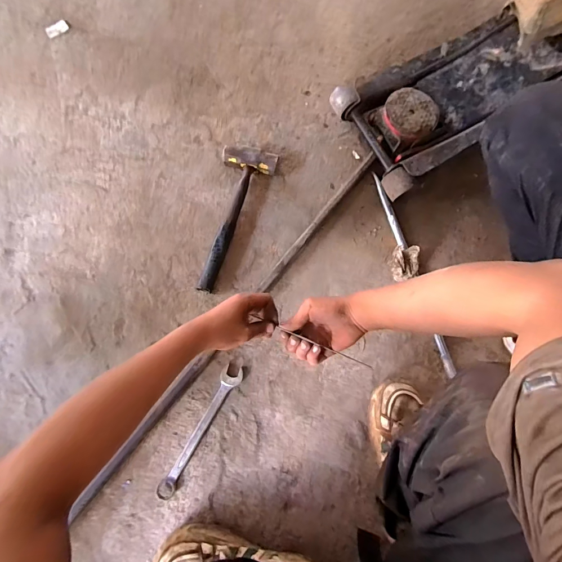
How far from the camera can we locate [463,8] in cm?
84.3

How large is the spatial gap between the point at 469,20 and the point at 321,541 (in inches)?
47.58

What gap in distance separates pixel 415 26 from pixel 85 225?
0.90m

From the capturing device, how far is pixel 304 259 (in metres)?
0.68

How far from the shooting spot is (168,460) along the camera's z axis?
23.31 inches

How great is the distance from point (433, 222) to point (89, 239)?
71.1cm

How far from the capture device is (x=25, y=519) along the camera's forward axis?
0.24 metres

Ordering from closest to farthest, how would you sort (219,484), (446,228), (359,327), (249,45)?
(359,327) < (219,484) < (446,228) < (249,45)

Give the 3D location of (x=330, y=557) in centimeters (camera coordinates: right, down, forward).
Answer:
(8.6, 48.0, 57.8)

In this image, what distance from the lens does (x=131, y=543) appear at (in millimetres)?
565

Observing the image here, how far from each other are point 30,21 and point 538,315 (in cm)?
114.3

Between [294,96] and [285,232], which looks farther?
[294,96]

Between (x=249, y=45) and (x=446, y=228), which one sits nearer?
(x=446, y=228)

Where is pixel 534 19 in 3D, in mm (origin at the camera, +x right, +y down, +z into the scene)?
(240, -248, 316)

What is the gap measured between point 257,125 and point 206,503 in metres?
0.76

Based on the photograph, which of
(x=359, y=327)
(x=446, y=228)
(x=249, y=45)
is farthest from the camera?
(x=249, y=45)

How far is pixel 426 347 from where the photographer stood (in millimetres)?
651

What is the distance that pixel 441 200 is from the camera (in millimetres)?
722

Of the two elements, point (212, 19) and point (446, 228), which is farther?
point (212, 19)

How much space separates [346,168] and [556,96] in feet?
1.17

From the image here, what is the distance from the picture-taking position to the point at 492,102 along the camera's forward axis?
0.67 meters

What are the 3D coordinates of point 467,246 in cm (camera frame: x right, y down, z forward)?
(38.8, -7.1, 69.5)

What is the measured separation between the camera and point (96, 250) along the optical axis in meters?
0.66
